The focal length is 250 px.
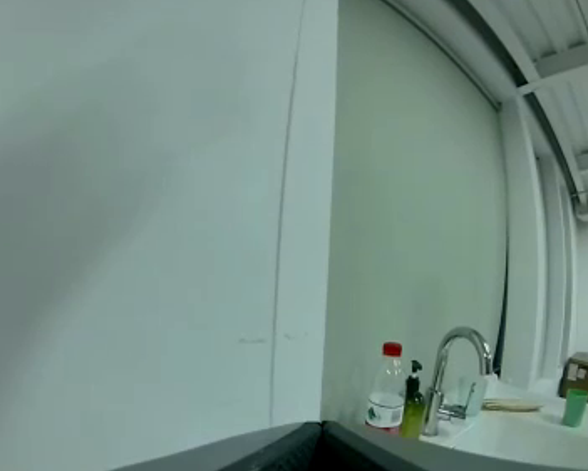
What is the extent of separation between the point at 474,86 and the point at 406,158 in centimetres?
131.5

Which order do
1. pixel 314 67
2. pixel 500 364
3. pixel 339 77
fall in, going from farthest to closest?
pixel 500 364 → pixel 339 77 → pixel 314 67

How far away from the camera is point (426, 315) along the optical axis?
89.4cm

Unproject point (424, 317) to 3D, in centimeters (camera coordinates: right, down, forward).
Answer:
(52.4, 31.1, 89.1)

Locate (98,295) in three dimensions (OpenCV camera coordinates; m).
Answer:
(-0.255, 0.064, 0.284)

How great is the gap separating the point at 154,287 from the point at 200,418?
0.201 metres

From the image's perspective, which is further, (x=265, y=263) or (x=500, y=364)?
(x=500, y=364)

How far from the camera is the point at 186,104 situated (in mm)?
385

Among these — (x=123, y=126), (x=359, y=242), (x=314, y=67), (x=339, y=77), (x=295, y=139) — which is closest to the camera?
(x=123, y=126)

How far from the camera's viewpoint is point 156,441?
26.4 cm

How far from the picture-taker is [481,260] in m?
1.211

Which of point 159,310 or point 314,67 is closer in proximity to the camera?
point 159,310

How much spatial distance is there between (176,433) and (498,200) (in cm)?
201.2

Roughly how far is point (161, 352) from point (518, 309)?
2.001 m

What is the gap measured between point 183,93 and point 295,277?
34.7 cm

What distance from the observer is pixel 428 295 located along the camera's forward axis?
91.3 centimetres

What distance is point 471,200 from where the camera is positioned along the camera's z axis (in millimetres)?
1211

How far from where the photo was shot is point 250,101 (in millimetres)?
435

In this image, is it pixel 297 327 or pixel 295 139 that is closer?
pixel 297 327

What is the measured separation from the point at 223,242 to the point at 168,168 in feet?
0.435

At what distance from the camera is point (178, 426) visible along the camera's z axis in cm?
28.3

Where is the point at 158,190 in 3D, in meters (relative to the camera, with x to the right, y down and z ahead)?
(-0.187, -0.069, 0.345)

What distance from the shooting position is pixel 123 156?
0.331m
